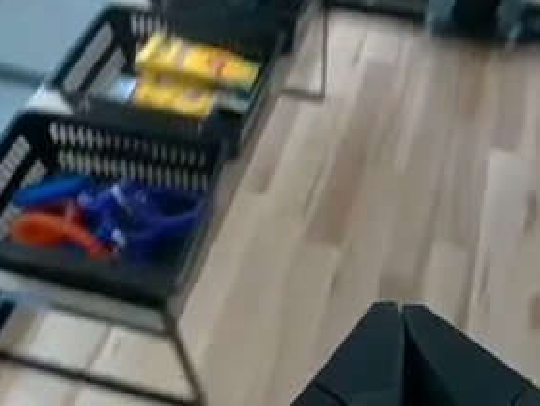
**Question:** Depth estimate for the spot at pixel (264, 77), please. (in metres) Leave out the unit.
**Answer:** 0.54

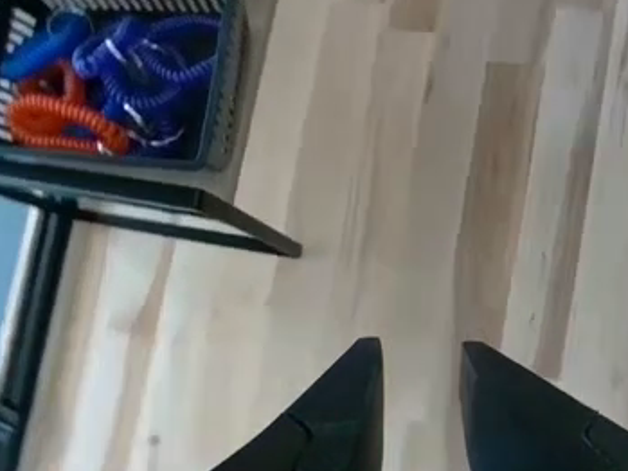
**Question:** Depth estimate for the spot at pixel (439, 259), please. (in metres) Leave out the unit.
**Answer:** 0.43

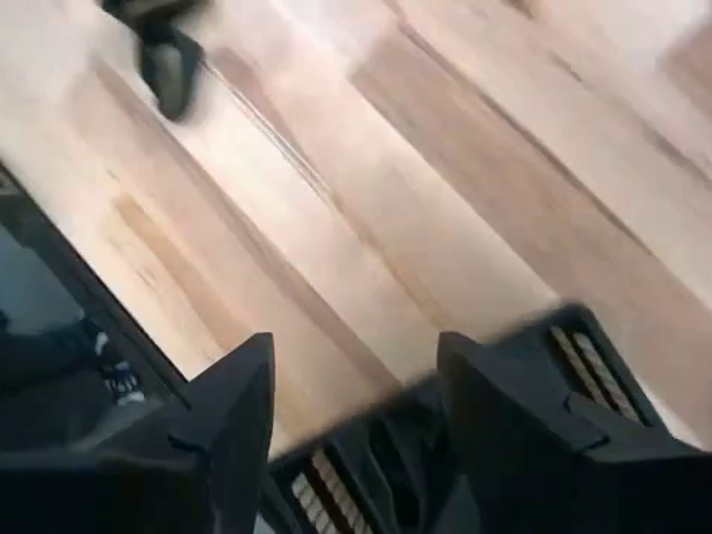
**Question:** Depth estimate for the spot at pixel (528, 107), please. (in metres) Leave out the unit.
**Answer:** 0.24

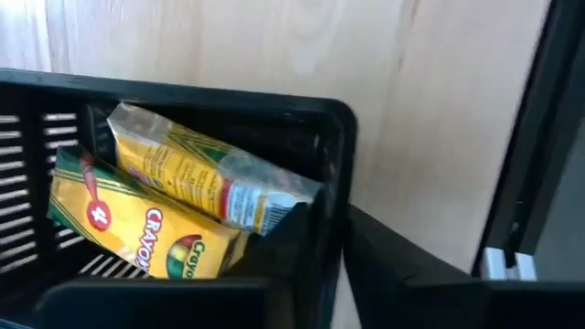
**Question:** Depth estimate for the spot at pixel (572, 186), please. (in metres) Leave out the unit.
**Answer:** 0.12

